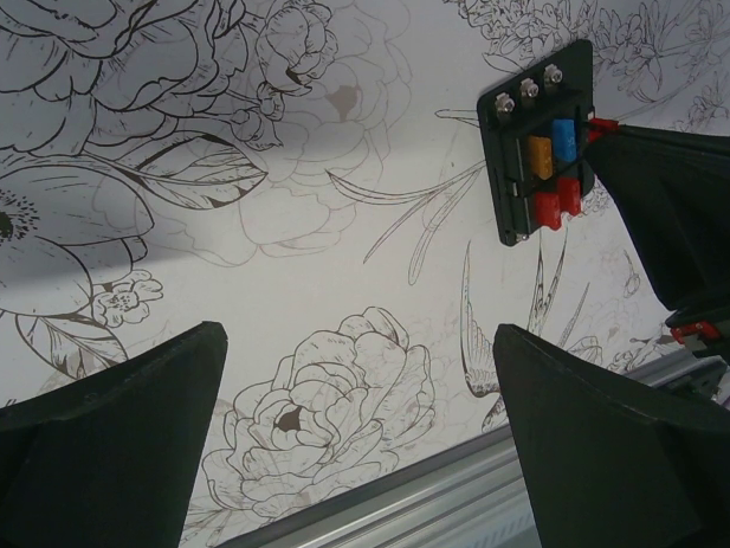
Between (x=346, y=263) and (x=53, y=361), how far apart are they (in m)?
0.118

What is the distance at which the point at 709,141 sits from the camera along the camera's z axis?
17.8cm

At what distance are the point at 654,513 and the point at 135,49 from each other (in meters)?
0.168

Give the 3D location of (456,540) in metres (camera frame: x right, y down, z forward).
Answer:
(0.076, 0.221, 0.380)

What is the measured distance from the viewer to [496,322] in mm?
287

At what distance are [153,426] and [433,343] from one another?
0.614ft

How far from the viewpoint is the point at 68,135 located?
13.8cm

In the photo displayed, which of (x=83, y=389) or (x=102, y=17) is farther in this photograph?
(x=102, y=17)

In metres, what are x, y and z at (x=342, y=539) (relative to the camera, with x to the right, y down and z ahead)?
(-0.015, 0.174, 0.302)

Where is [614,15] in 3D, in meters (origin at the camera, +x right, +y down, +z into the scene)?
(0.124, -0.128, 0.229)

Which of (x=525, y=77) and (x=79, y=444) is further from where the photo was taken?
(x=525, y=77)

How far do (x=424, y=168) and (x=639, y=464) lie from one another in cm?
15.8

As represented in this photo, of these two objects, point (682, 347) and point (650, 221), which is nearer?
point (650, 221)

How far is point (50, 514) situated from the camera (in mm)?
67

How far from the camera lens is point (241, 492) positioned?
0.783 feet

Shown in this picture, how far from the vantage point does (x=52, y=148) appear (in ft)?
0.451

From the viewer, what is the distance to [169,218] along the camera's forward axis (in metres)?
0.163

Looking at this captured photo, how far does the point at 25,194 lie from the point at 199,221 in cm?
5.2

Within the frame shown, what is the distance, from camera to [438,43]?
0.613 ft

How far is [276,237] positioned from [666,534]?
0.153m

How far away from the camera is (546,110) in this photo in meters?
0.212

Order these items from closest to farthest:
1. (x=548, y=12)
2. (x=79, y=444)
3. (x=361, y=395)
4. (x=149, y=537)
1. (x=79, y=444)
2. (x=149, y=537)
3. (x=548, y=12)
4. (x=361, y=395)

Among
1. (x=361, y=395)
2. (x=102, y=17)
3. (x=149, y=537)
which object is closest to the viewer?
(x=149, y=537)
